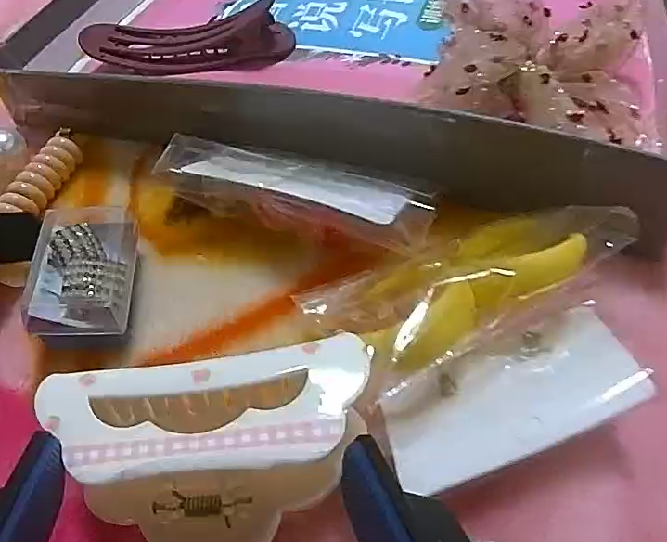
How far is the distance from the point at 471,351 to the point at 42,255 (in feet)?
0.439

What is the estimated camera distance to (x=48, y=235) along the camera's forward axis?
171 millimetres

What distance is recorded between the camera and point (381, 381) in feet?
0.441

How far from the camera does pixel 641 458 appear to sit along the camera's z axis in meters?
0.128

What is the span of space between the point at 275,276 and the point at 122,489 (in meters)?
0.090

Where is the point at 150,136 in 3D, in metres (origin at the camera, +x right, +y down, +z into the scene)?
(-0.075, -0.058, 0.227)

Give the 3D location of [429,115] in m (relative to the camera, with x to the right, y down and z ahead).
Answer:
(0.029, -0.045, 0.160)

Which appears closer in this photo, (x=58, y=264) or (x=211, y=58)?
(x=58, y=264)

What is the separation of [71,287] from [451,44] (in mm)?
159

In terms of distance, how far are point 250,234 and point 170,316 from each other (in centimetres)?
3.9

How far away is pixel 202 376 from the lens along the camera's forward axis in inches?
4.54

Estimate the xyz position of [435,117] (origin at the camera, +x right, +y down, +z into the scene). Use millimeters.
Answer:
(31, -44, 160)

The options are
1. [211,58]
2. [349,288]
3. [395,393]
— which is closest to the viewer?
[395,393]

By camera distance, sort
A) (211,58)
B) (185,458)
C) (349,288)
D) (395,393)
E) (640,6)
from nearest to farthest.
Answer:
1. (185,458)
2. (395,393)
3. (349,288)
4. (640,6)
5. (211,58)

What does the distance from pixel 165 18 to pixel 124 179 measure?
5.39 inches

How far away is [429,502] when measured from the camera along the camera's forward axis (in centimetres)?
9.3

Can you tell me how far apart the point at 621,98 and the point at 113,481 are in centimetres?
19.1

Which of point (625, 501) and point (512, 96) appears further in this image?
point (512, 96)

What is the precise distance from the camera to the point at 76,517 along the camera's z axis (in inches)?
5.39

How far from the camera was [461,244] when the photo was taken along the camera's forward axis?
0.157 metres

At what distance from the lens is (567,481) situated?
12.7 centimetres

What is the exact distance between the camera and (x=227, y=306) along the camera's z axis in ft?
0.570

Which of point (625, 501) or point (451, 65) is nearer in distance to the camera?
point (625, 501)
